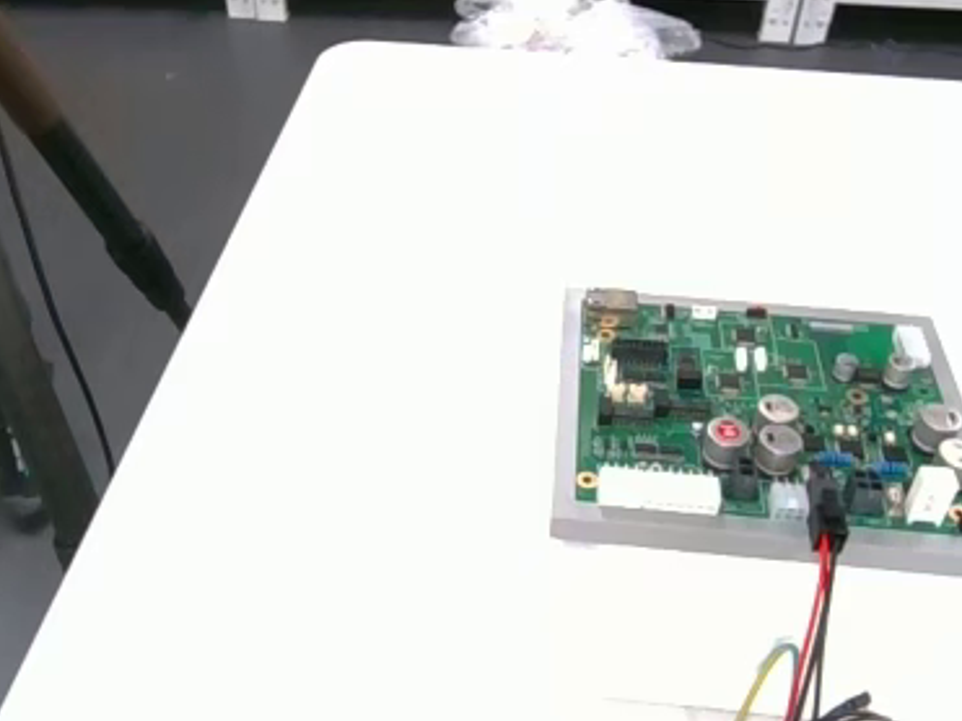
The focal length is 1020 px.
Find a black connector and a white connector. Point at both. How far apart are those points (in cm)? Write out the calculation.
Black connector: pixel (828, 520), depth ~ 42.9 cm
White connector: pixel (613, 483), depth ~ 45.3 cm
Gap across the image ~ 8.9 cm
Depth gap = 45.3 - 42.9 = 2.4 cm
Straight-line distance = sqrt(gap across the image**2 + depth gap**2) = sqrt(8.9**2 + 2.4**2) = 9.2 cm
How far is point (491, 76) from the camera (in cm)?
105.7
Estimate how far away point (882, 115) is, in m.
1.001
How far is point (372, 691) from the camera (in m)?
0.545
